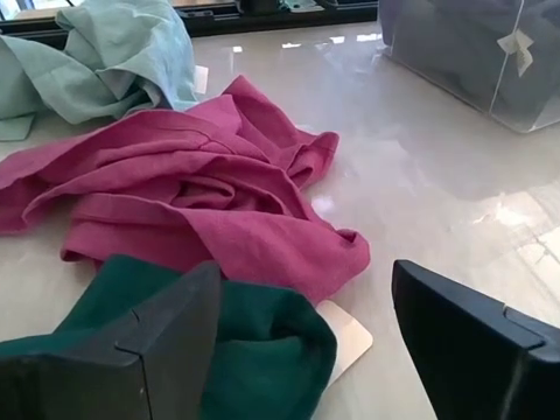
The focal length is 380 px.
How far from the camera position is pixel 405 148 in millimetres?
304

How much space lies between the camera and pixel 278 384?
6.06 inches

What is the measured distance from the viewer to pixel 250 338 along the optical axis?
0.166 m

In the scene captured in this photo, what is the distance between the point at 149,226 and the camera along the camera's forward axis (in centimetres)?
20.9

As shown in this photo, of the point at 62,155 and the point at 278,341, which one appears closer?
the point at 278,341

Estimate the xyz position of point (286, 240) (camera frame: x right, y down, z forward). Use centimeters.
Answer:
(0.3, 1.5, 18.8)

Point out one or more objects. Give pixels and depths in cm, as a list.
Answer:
- green towel [243, 349]: 15.9 cm

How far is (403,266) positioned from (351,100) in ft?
0.936

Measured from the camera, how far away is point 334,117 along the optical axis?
33.8cm

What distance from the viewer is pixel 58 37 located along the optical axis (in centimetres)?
43.3

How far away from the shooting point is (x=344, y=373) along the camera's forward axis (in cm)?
17.7

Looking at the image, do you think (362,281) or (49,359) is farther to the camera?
(362,281)

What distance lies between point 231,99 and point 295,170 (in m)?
0.085

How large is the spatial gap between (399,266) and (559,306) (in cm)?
15.9

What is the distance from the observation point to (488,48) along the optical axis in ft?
1.075

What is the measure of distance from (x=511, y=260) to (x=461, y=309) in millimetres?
181

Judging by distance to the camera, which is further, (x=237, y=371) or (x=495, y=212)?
(x=495, y=212)

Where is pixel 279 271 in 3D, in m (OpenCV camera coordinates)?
(0.000, 0.029, 0.183)
